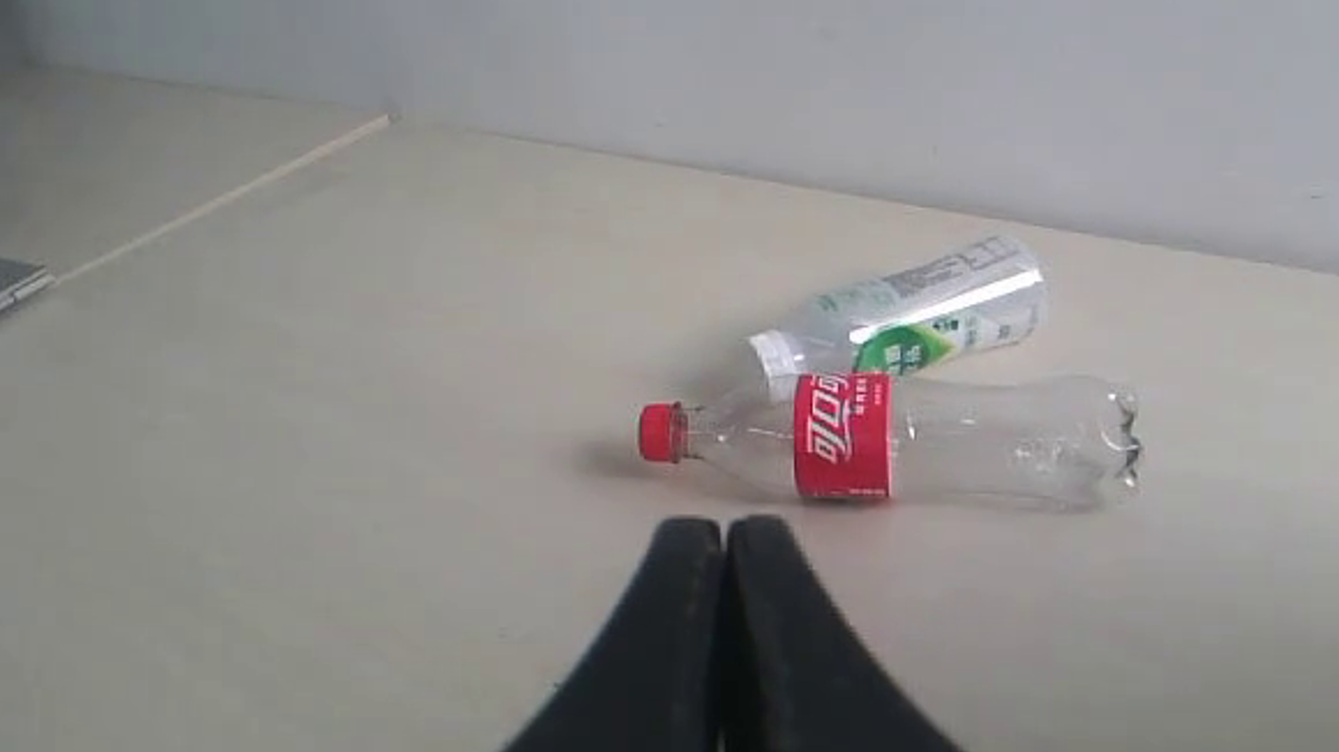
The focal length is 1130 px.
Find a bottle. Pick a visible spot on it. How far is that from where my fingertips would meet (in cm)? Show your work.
Where the fingertips would meet: pixel (731, 605), depth ≈ 12.0 cm
Bottle: pixel (862, 434), depth ≈ 54.5 cm
Ahead = object depth - fingertip depth = 54.5 - 12.0 = 42.5 cm
Right of the fingertips ≈ 6.8 cm
Down from the fingertips ≈ 3.8 cm
Distance = √(ahead² + right² + down²) = √(42.5² + 6.8² + 3.8²) = 43.2 cm
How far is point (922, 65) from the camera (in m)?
0.803
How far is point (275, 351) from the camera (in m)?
0.779
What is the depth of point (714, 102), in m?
0.920
